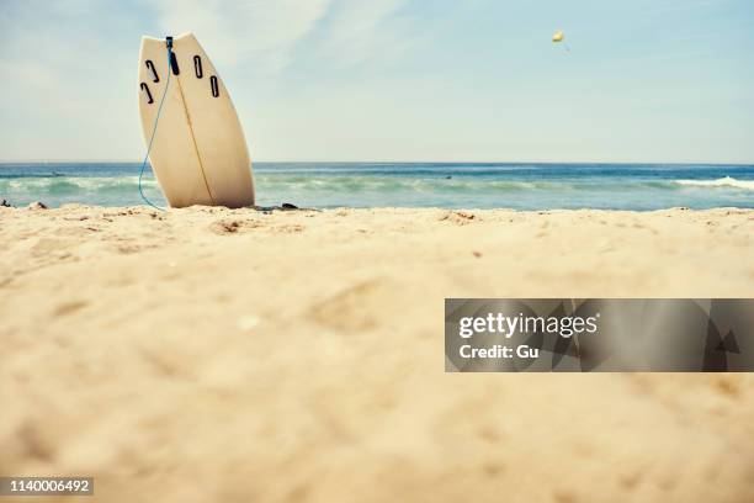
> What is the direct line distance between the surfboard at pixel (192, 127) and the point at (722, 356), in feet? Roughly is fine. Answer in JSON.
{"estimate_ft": 10}
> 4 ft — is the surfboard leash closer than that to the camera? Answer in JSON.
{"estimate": false}
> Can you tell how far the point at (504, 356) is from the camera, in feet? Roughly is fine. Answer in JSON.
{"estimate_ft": 4}
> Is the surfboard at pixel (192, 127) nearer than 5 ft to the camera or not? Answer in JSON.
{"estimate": false}
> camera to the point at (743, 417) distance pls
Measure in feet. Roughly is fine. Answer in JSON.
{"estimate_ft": 4}
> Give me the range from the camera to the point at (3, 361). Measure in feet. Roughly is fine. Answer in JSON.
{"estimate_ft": 4}
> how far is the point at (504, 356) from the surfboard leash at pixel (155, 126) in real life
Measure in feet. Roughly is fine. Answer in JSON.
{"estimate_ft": 9}
